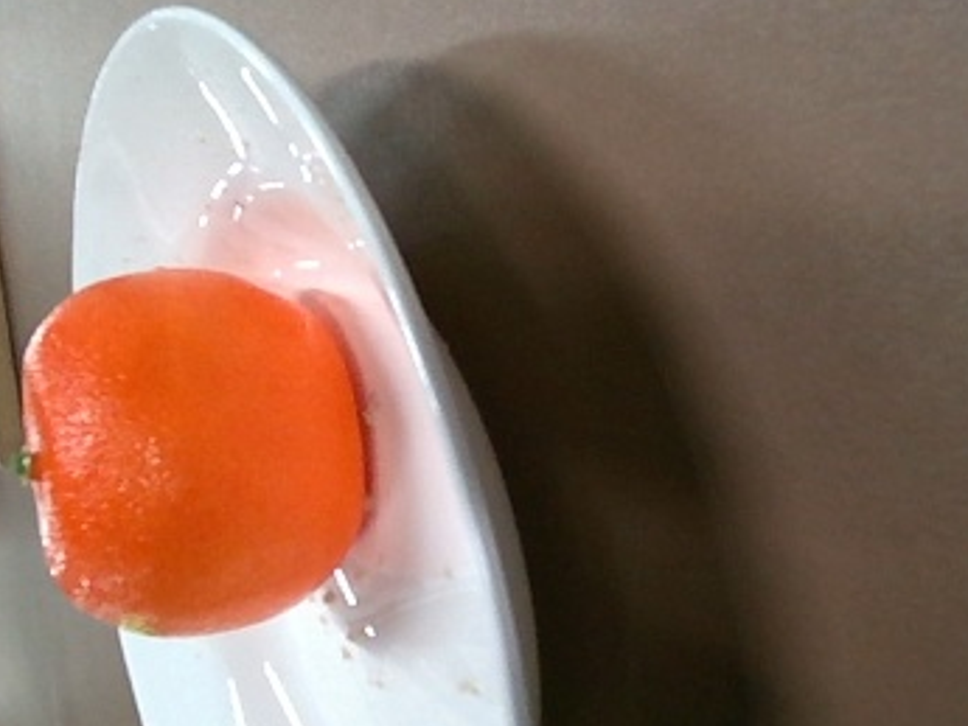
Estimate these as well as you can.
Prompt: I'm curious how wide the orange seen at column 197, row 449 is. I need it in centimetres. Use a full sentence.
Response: Measured across, the orange seen at column 197, row 449 comes to 6.3 centimetres.

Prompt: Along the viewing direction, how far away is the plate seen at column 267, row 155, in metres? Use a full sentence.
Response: The estimated depth of the plate seen at column 267, row 155 from the camera is 0.211 metres.

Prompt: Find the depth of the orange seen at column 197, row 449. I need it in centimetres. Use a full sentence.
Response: From the lens, the orange seen at column 197, row 449 is about 18.9 centimetres away.

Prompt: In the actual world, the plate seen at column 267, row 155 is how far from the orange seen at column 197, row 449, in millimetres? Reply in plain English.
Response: Straight-line distance, the plate seen at column 267, row 155 to the orange seen at column 197, row 449: 61 millimetres.

